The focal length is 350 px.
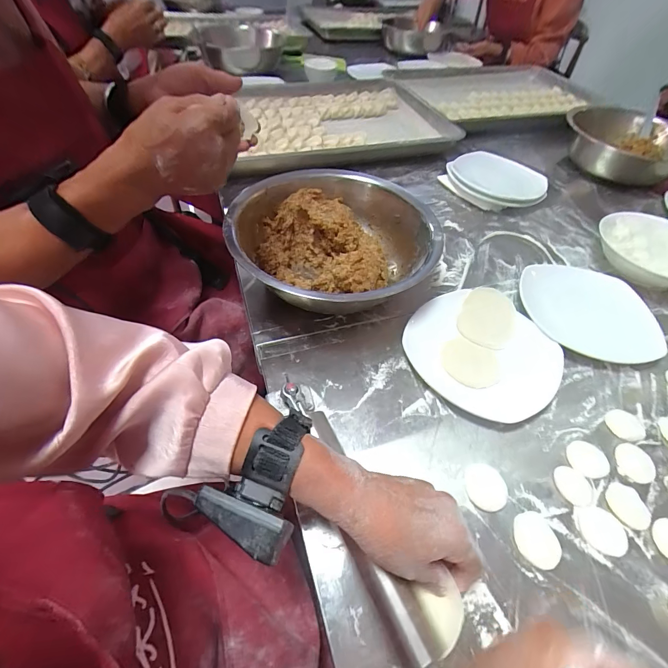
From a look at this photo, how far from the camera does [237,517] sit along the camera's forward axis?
0.24 m

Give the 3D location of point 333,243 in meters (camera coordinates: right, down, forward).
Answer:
(-0.001, -0.128, 0.489)

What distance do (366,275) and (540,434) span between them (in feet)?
0.88

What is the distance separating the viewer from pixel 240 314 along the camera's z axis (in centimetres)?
57.9

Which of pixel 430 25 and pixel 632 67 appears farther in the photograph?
pixel 430 25

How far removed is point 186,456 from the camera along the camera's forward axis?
0.792 ft

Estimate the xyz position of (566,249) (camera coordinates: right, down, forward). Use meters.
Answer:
(0.414, -0.150, 0.618)

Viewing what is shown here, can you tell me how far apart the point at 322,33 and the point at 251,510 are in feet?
4.77

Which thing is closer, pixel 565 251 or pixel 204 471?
pixel 204 471

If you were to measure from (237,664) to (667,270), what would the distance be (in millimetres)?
754

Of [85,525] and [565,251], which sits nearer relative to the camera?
[85,525]

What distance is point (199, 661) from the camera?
9.72 inches

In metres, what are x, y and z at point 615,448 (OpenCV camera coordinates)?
(0.310, 0.126, 0.382)

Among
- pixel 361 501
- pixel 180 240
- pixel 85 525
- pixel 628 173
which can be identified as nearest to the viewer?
pixel 85 525

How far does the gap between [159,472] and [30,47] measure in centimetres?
44.9

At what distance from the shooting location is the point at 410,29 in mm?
1320

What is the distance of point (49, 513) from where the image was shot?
16.7 cm

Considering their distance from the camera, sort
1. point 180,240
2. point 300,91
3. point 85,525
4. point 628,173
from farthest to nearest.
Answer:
point 300,91
point 628,173
point 180,240
point 85,525

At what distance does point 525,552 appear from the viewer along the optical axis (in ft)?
1.02

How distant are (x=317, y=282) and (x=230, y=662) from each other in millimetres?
386

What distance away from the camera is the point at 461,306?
0.48 meters

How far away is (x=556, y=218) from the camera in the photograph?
26.72 inches

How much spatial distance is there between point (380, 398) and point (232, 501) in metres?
0.20
